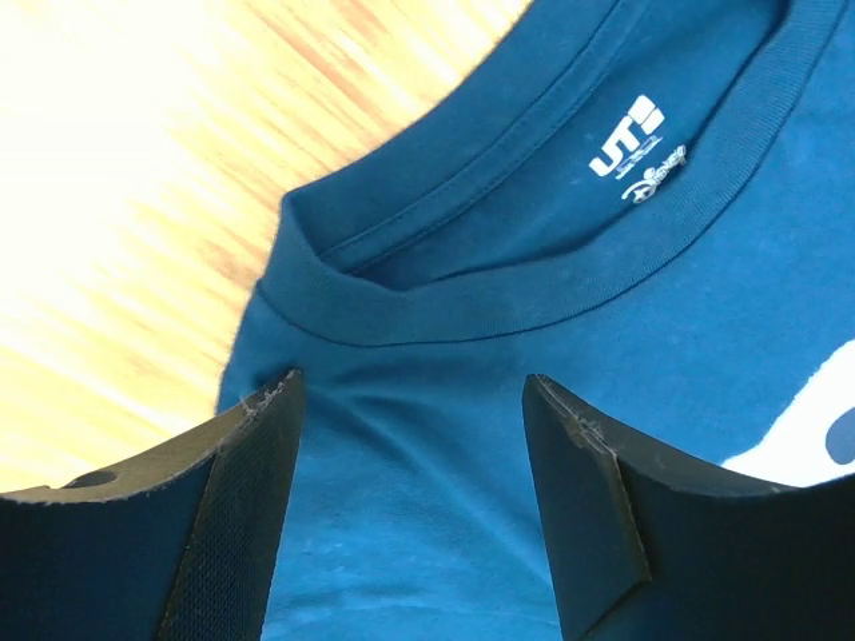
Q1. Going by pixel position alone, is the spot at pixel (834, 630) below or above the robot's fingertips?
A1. In the photo, the spot at pixel (834, 630) is below the robot's fingertips.

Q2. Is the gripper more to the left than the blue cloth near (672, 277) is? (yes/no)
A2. yes

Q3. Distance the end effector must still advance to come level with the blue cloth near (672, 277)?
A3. 3.5 cm in the pointing direction.

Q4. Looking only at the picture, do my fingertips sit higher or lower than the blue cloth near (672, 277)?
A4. In the picture, the fingertips appear lower than the blue cloth near (672, 277).

